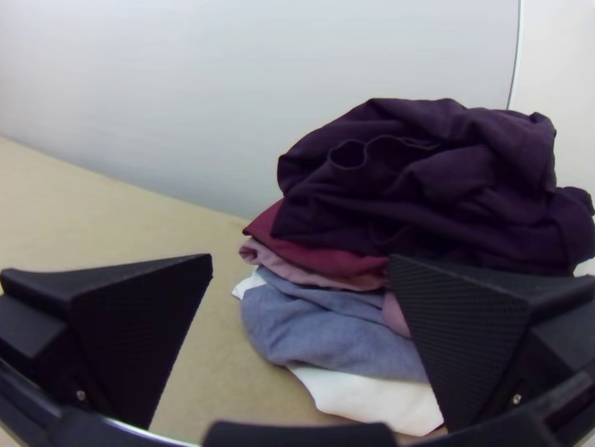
Q: For this image, determine the depth of the spot at <259, 13>. (Unit: cm)
A: 47.4
Q: From the camera, how far is the spot at <386, 96> in cm?
A: 55.9
Q: In terms of distance to the camera, which is greater: the spot at <277, 382> or the spot at <503, 35>?
A: spot at <503, 35>
Q: I'm checking: the spot at <192, 98> further than 20 centimetres from the camera?
A: yes
Q: What distance separates the spot at <187, 152> from the camera in cm?
A: 57.0
Q: How far does the spot at <348, 82> lie from the point of view of this shot in cm?
A: 54.3
Q: how far is it the spot at <259, 13> to the spot at <386, 96>
(Unit: cm)
A: 33.3
